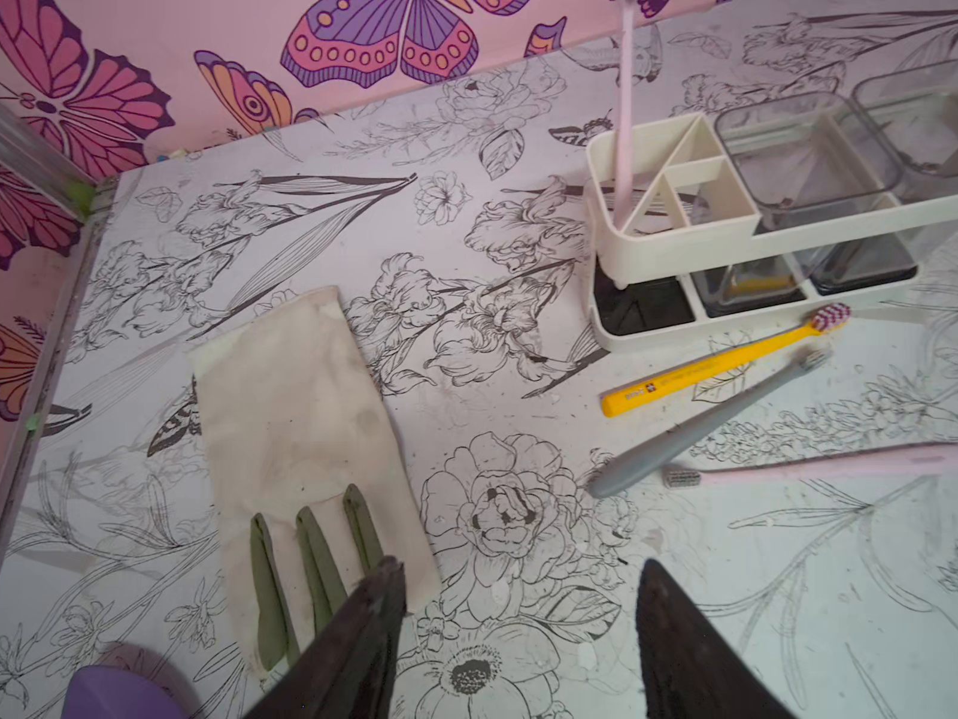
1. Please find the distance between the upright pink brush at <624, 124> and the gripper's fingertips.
The gap is 222 mm.
